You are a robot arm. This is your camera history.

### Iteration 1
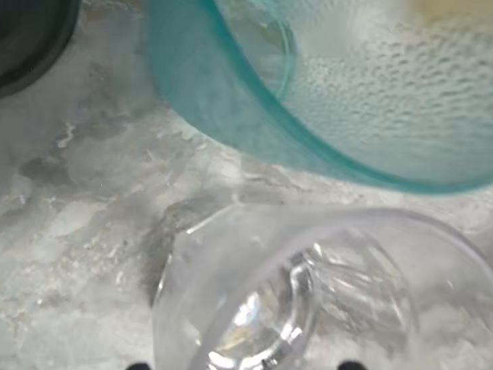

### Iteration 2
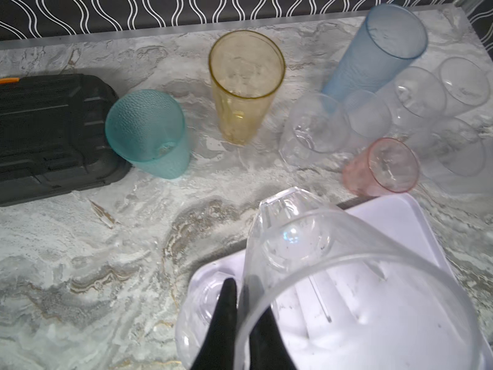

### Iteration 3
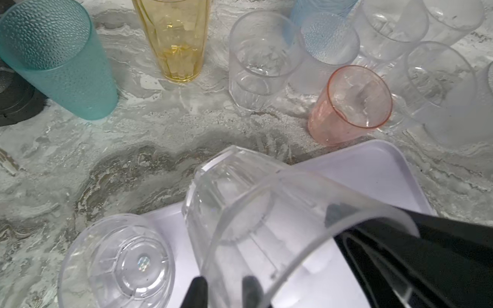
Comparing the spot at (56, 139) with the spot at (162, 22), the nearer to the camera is the spot at (162, 22).
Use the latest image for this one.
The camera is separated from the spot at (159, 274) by 260 millimeters.
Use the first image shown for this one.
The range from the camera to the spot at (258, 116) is 62 millimeters.
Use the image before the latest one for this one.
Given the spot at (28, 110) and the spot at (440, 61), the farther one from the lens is the spot at (440, 61).
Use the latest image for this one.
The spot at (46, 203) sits 270 millimeters from the camera.
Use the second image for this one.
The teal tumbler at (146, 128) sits 258 millimeters from the camera.
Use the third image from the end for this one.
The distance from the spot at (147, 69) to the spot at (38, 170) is 49 millimeters.
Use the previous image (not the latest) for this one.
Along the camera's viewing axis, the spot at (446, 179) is 367 millimeters out.
